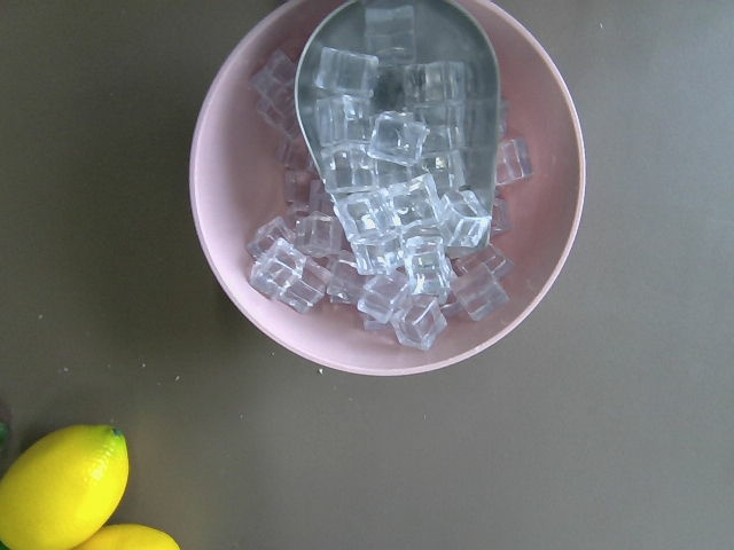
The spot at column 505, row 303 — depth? roughly 30.0 cm
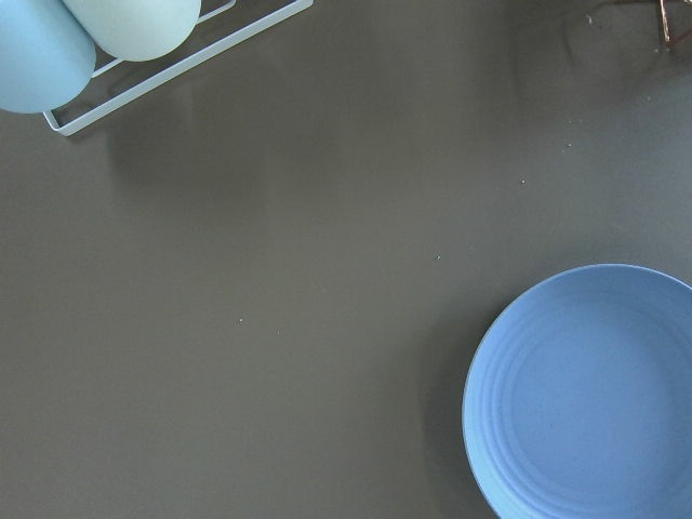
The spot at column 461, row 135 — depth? roughly 38.1 cm
